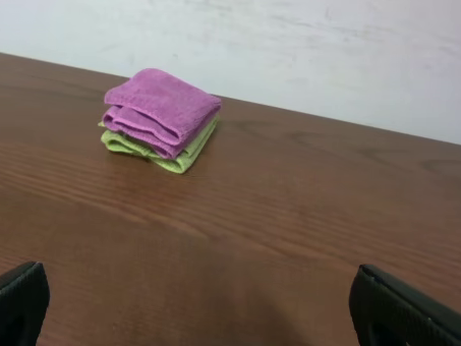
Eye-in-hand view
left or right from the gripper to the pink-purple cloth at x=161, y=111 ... left
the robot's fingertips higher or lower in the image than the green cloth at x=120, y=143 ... lower
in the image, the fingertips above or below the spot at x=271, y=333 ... above
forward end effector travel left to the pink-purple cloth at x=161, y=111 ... 29.9 centimeters
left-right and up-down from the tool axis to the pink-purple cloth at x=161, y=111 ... left 4.2 centimeters, then down 4.2 centimeters
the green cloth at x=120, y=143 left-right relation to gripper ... left
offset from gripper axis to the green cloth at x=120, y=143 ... left 9.6 centimeters, then down 8.8 centimeters
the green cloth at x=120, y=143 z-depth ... 41.2 centimeters
